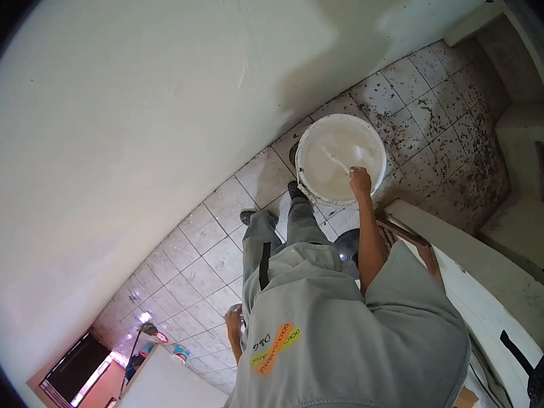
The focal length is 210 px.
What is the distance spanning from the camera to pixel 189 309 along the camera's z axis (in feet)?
5.612

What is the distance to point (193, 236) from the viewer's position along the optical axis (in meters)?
1.503

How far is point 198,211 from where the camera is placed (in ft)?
4.735

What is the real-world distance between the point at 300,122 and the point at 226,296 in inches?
56.59

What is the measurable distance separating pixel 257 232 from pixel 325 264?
597 mm

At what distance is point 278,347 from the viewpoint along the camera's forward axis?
0.231 m

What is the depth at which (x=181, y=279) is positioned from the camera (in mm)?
1635

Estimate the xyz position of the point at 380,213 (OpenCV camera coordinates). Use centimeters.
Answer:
(71.8, 5.9, 125.2)

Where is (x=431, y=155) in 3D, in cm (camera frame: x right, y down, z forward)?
(109.1, -35.2, 109.8)

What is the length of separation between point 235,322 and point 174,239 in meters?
1.208

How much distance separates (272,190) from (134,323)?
108.97 inches

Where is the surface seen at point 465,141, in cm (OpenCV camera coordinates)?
(138.1, -47.9, 96.4)

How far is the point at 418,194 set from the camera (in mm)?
1186

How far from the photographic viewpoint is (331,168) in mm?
752

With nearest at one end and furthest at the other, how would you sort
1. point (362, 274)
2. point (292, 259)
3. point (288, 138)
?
point (362, 274) → point (292, 259) → point (288, 138)

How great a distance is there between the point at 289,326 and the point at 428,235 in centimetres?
77.7

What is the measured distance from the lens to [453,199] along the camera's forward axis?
3.646 feet

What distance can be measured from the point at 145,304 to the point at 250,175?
76.77 inches

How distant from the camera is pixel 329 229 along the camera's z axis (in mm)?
1321

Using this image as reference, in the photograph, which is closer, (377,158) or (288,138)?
(377,158)

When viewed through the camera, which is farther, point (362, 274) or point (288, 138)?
point (288, 138)

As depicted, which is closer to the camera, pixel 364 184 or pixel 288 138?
pixel 364 184

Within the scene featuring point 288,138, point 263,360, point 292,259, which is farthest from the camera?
point 288,138
